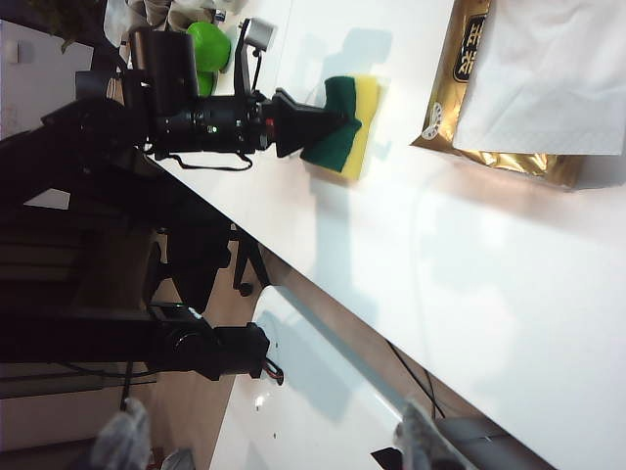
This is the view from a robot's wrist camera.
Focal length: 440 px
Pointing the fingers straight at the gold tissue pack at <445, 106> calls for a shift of 3.4 in to the right and 0.1 in up.
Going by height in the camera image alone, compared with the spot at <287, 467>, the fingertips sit higher.
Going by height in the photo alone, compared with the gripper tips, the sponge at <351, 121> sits higher.
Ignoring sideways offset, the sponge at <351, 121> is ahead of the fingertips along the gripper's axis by 15.3 in.
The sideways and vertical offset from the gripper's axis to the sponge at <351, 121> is 1.4 in to the right and 2.4 in down.
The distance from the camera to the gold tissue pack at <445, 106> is 11.3 in.
